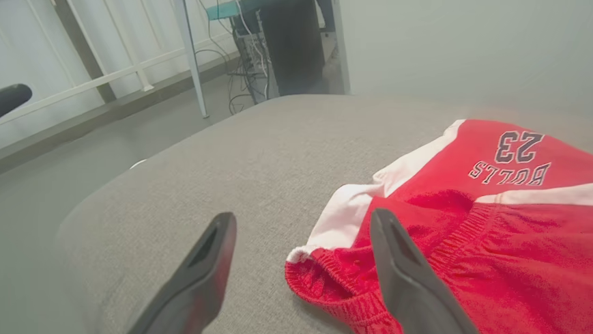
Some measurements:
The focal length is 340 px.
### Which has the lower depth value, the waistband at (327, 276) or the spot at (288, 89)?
I'd say the waistband at (327, 276).

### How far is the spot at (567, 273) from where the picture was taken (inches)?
Looks like 6.2in.

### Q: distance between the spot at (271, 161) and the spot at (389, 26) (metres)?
Roughly 0.587m.

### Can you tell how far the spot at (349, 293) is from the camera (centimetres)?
21.4cm or so.

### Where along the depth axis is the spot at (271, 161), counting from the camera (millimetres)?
Roughly 428mm from the viewpoint.

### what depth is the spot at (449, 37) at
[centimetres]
Maybe 74.8cm.

